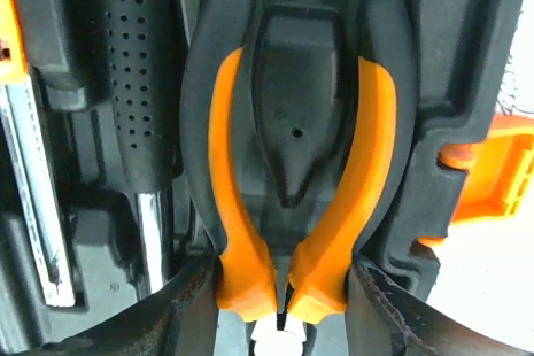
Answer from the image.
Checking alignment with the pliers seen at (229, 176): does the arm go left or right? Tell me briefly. Compared with the jaws, the pliers seen at (229, 176) is off to the left.
